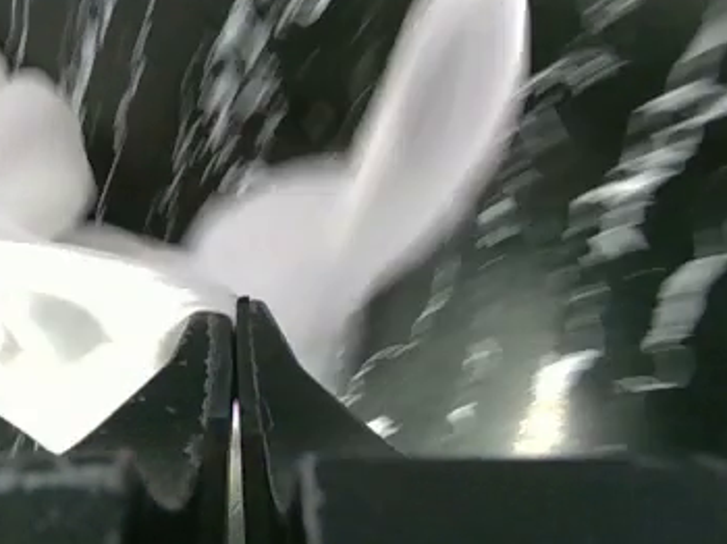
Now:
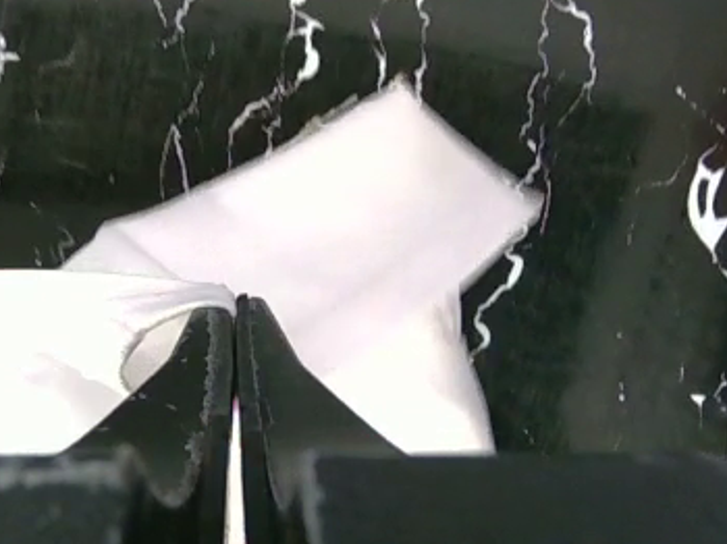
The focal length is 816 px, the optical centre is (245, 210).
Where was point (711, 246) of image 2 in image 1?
out of view
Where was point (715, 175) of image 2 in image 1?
out of view
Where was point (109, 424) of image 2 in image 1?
on the gripper
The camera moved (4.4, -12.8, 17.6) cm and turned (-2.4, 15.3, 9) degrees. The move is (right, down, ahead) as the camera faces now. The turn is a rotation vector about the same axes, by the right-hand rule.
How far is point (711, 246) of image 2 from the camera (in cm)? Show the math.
Same point in image 1: out of view, so can't triangulate
Depth ≈ 24.2 cm
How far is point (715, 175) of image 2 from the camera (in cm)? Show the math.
Same point in image 1: out of view, so can't triangulate
Depth ≈ 24.1 cm
